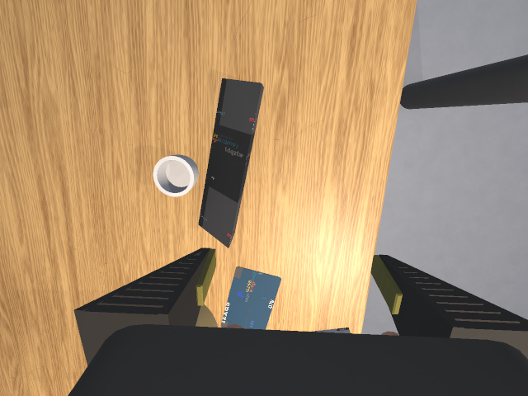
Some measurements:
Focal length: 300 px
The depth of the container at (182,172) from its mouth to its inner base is 2.0 cm.
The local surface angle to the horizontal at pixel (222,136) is 45°.
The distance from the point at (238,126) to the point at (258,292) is 19.2 cm.
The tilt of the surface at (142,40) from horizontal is 0°.
